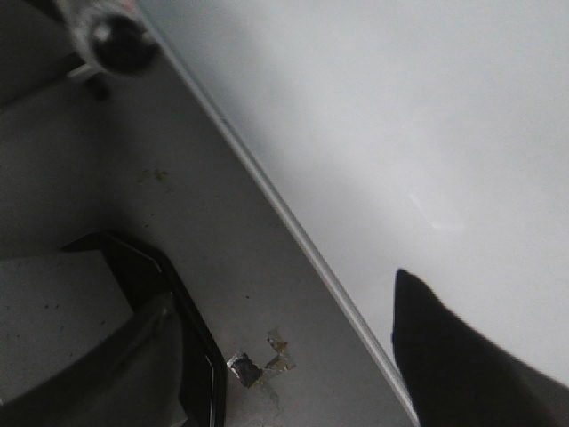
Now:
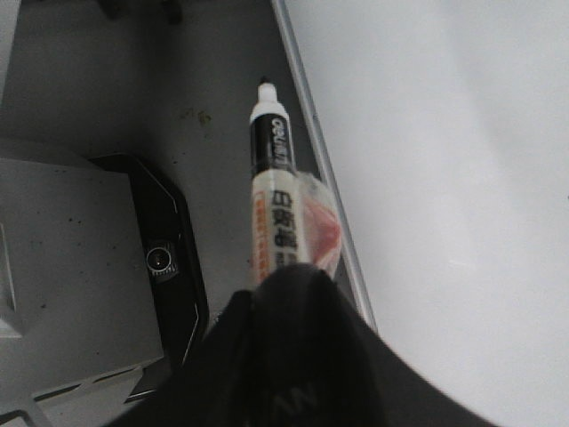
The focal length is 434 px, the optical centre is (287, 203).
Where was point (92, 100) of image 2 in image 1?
[48, 195]
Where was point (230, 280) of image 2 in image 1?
[236, 320]
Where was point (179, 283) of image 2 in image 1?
[183, 339]
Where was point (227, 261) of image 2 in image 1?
[226, 302]
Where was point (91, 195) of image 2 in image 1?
[62, 278]
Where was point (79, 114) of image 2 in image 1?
[40, 212]
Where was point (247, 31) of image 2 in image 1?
[176, 83]
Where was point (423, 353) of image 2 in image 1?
hidden
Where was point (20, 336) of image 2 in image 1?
out of view
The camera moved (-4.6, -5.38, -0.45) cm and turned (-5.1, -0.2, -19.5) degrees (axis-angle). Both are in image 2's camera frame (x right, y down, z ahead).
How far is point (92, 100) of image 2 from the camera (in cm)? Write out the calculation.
In image 1: (48, 195)
Lens distortion: small
With the camera's turn undone = (48, 195) rotated by (5.1, 0.2, 19.5) degrees = (70, 77)
Parallax in y = 77 - 100 = -23 px
Pixels from centre = 77 - 203 = -126 px
Depth = (focal length * move down - pixels from centre * move ahead) / parallax = (434 * (-5.38) - (-126) * (-0.45)) / (-23) = (-2334.92 - 56.7) / (-23) = -2391.62 / (-23) = 104.0 cm
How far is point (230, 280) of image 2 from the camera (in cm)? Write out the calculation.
In image 1: (236, 320)
Lens distortion: small
With the camera's turn undone = (236, 320) rotated by (5.1, 0.2, 19.5) degrees = (209, 257)
Parallax in y = 257 - 280 = -23 px
Pixels from centre = 257 - 203 = 54 px
Depth = (focal length * move down - pixels from centre * move ahead) / parallax = (434 * (-5.38) - 54 * (-0.45)) / (-23) = (-2334.92 - (-24.3)) / (-23) = -2310.62 / (-23) = 100.5 cm
